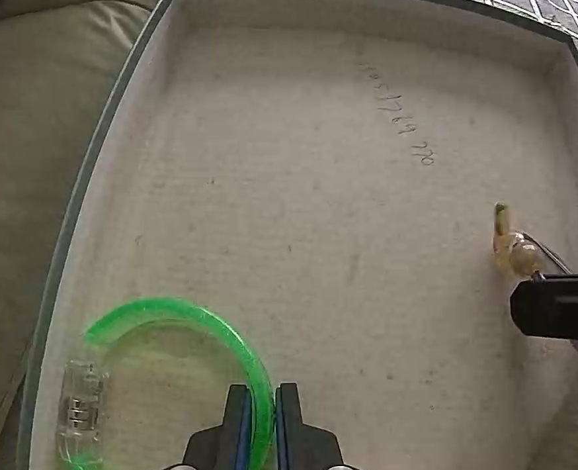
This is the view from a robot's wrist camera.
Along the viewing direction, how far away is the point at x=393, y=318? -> around 139mm
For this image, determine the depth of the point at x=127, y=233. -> around 151mm
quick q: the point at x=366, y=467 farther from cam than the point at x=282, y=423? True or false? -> true
